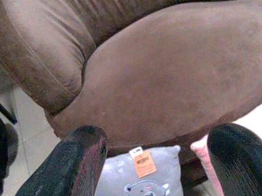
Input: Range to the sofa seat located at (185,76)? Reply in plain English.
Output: That's 25 inches.
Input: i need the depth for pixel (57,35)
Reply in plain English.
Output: 30 inches.
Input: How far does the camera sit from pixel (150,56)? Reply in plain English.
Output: Close to 29 inches.
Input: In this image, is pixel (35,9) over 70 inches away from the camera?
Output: no
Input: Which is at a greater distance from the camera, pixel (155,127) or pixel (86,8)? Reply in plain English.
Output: pixel (86,8)
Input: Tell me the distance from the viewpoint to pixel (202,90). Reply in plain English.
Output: I'd say 24 inches.
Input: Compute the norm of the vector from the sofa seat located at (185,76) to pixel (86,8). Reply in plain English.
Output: I get 17 inches.
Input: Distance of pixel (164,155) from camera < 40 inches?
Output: yes
